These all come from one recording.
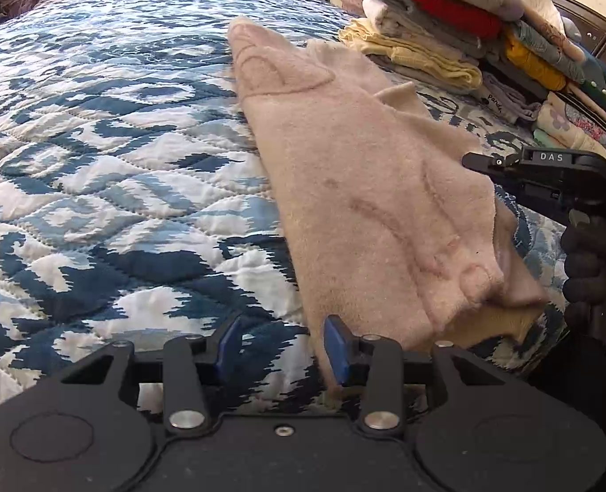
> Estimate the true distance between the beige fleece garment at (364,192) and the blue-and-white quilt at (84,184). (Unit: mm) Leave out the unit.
189
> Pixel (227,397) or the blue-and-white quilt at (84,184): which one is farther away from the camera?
blue-and-white quilt at (84,184)
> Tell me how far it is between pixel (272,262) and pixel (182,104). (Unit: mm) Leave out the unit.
184
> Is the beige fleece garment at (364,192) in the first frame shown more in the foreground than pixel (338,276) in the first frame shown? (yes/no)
No
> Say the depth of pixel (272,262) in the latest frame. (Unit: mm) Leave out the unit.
191
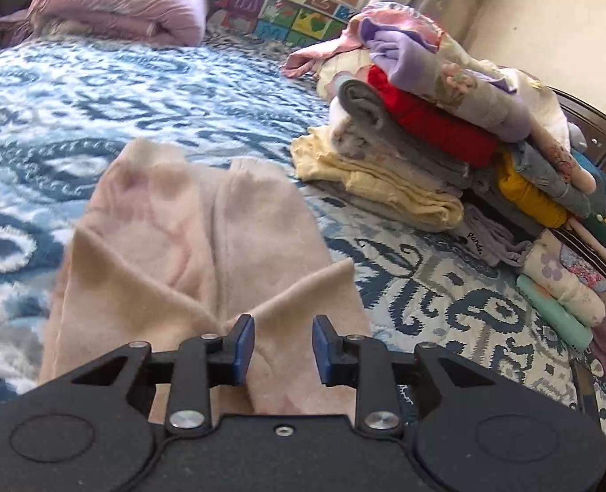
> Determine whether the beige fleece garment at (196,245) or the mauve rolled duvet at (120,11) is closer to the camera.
beige fleece garment
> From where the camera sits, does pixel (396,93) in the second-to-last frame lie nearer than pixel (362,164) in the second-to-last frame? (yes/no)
No
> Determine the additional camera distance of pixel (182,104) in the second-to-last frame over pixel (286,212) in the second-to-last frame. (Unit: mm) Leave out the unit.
68
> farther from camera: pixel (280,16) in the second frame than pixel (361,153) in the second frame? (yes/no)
Yes
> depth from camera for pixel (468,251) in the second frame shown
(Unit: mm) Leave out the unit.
534
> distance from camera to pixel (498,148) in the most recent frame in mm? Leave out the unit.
429
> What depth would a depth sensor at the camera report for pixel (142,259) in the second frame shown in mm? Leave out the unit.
224
